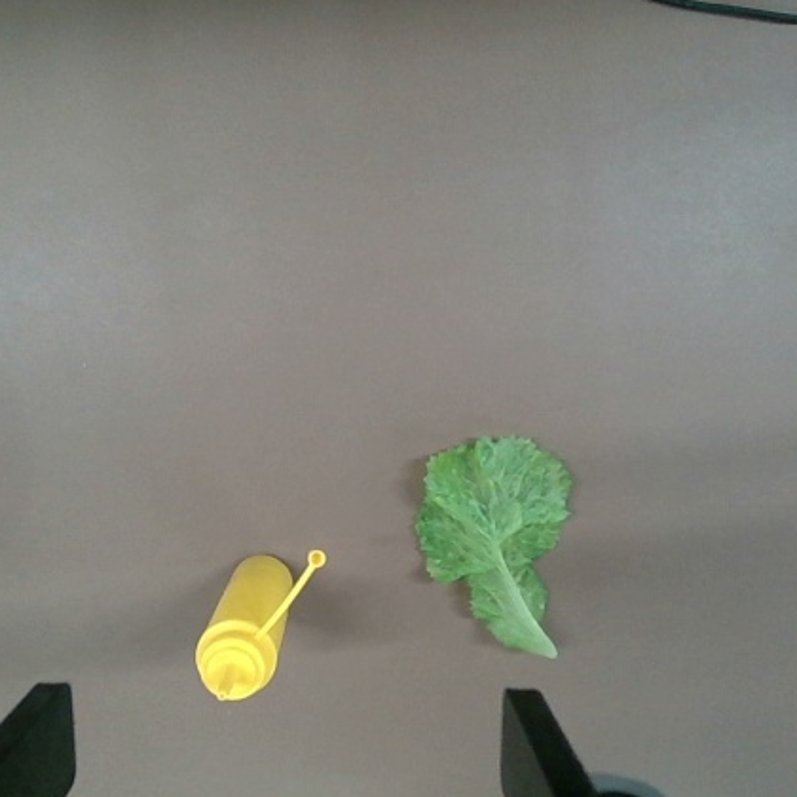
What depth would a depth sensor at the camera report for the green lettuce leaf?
0.541 meters.
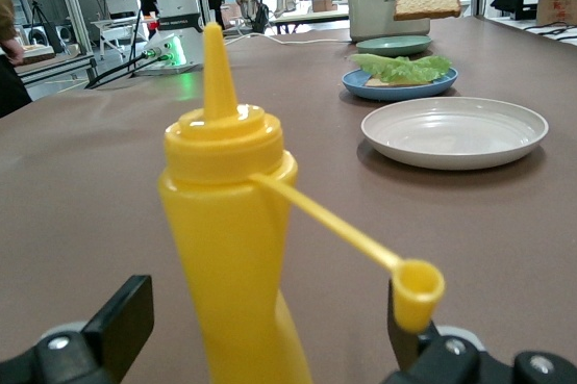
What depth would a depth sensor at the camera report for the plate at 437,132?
0.486 meters.
